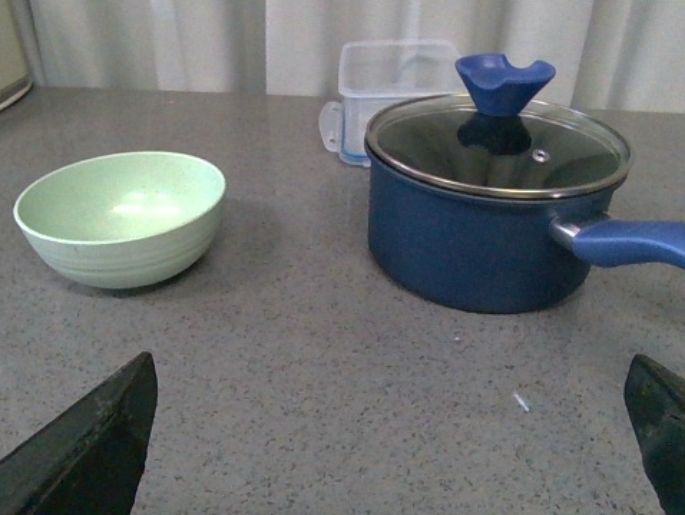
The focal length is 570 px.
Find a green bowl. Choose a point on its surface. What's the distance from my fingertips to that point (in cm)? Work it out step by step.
Where the fingertips would meet: pixel (377, 369), depth ≈ 10.0 cm
Green bowl: pixel (123, 220), depth ≈ 43.5 cm
Forward = object depth - fingertip depth = 43.5 - 10.0 = 33.5 cm
Right of the fingertips ≈ -16.7 cm
Down from the fingertips ≈ -3.8 cm
Distance = √(forward² + right² + down²) = √(33.5² + (-16.7)² + (-3.8)²) = 37.6 cm
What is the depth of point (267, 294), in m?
0.38
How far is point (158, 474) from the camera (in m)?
0.26
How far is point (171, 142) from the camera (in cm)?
61.1
